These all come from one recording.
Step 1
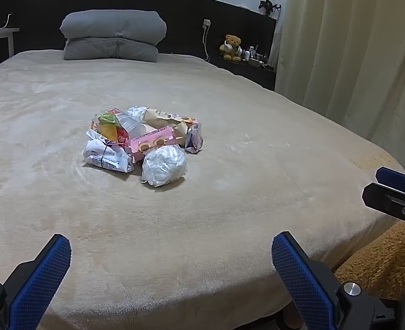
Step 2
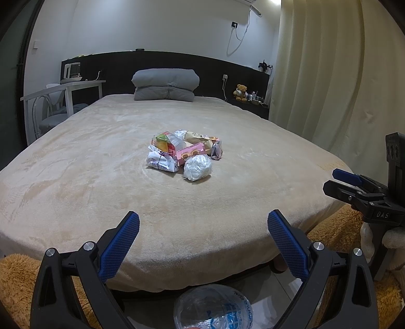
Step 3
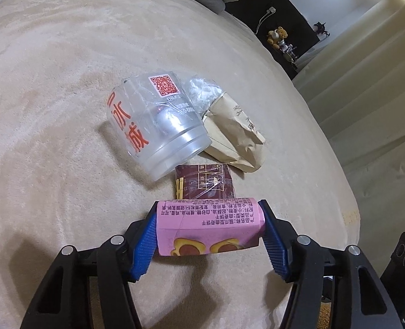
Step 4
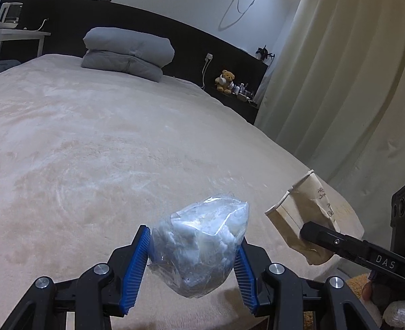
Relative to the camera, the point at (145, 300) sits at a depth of 18.2 centimetres.
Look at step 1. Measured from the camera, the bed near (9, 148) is 32.0 centimetres away.
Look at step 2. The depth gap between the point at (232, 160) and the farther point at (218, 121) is 39.9 centimetres.
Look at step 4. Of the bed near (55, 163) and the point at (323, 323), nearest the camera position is the point at (323, 323).
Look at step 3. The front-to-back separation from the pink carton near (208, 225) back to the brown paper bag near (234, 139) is 10.2 centimetres.
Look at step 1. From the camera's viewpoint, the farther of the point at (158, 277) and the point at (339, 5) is the point at (339, 5).
